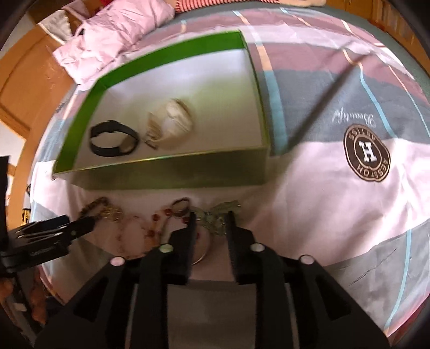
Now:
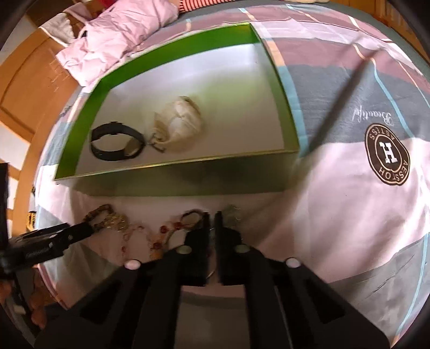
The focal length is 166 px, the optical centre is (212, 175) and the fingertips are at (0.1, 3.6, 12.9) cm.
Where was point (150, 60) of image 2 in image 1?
[145, 62]
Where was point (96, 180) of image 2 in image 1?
[93, 175]
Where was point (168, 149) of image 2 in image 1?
[160, 146]
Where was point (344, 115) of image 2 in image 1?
[324, 116]
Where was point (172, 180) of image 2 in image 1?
[163, 174]
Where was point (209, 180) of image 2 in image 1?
[197, 173]
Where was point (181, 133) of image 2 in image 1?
[173, 132]
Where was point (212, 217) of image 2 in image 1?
[200, 206]
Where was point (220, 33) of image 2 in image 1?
[211, 40]
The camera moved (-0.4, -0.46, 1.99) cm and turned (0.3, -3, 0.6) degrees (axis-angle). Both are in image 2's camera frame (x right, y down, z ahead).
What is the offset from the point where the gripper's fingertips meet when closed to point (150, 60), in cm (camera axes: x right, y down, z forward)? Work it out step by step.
Same point in image 1: (145, 62)
Lens distortion: too large to triangulate
Depth: about 20.5 cm
Right of the camera: about -9.9 cm
Down from the camera: about -18.4 cm
From the fingertips = (right, down, depth) - fingertips = (-9.9, -18.4, 20.5) - (0.1, 3.6, 12.9) = (-10.0, -22.0, 7.6) cm
Between the fingers? no
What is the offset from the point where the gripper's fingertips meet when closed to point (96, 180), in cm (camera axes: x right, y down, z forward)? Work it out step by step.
Same point in image 1: (93, 175)
Lens distortion: too large to triangulate
Depth: about 13.1 cm
Right of the camera: about -11.0 cm
Down from the camera: about 0.5 cm
From the fingertips = (right, down, depth) - fingertips = (-11.0, 0.5, 13.1) - (0.1, 3.6, 12.9) = (-11.1, -3.1, 0.2) cm
Between the fingers? no
